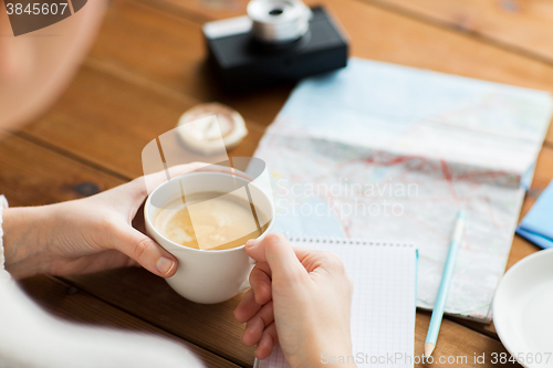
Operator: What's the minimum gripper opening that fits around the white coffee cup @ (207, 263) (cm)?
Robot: 9
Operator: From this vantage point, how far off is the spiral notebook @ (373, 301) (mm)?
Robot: 586
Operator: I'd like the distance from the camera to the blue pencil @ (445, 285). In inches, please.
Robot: 24
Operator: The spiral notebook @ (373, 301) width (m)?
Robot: 0.10
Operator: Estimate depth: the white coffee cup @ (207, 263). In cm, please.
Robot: 53
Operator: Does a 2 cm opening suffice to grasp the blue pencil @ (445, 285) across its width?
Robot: Yes
